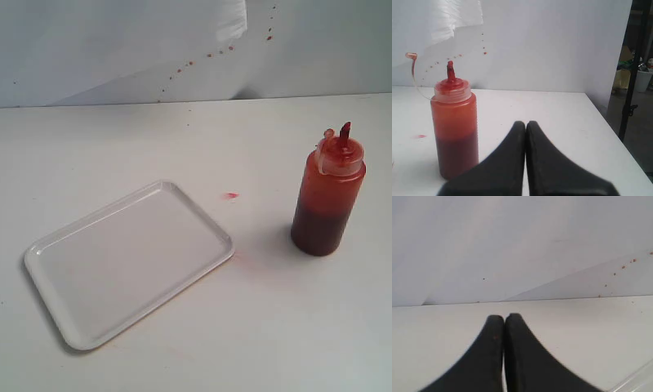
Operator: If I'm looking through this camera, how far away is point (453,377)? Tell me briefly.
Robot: Roughly 2.9 inches.
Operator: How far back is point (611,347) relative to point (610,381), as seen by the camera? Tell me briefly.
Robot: Around 3.4 inches, I think.
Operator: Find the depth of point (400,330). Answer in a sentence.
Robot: The depth is 24.2 inches.
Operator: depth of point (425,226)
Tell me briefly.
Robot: Approximately 24.8 inches.
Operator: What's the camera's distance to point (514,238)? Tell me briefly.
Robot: Around 25.8 inches.
